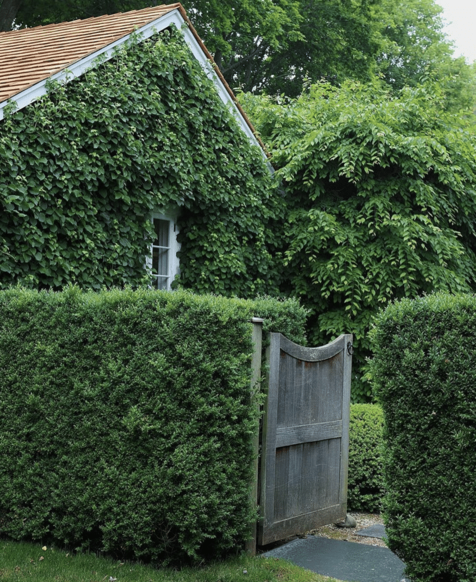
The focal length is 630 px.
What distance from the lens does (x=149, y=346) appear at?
497 centimetres

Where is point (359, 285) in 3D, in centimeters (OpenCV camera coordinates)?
(194, -9, 1008)

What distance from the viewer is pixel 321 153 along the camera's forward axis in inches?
413

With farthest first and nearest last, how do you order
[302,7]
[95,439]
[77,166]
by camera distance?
[302,7], [77,166], [95,439]

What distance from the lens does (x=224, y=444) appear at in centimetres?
495

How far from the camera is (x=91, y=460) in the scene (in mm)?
5109

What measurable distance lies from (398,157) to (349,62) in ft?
52.0

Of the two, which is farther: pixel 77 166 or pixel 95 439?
pixel 77 166

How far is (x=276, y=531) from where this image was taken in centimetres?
564

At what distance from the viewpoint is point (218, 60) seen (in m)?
24.2

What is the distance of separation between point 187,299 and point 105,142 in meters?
3.78

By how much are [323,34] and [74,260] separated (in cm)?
1962

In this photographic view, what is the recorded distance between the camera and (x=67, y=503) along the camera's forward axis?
17.0 ft

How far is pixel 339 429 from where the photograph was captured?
668 cm

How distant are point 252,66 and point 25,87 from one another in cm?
2015

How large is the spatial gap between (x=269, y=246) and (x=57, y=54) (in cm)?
447

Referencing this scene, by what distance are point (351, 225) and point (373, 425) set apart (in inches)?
145

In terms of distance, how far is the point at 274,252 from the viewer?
10859 mm

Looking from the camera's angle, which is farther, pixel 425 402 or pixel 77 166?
pixel 77 166

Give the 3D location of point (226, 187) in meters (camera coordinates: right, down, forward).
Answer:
(-0.19, -1.60, 9.77)

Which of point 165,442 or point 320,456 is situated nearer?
point 165,442

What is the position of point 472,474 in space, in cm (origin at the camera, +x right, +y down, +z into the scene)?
(158, 124, 425)

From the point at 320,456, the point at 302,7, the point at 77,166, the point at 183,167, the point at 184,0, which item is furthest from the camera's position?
the point at 302,7
